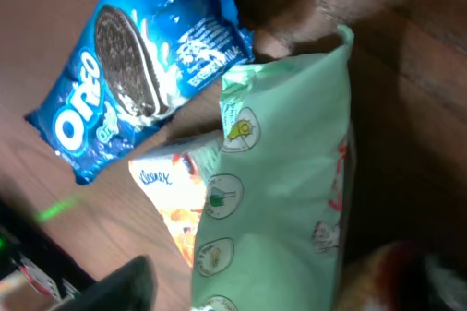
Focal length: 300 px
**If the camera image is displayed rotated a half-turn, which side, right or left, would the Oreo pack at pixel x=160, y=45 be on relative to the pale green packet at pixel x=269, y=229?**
right

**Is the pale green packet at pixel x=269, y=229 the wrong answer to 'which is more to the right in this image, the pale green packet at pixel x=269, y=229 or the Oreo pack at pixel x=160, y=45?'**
no

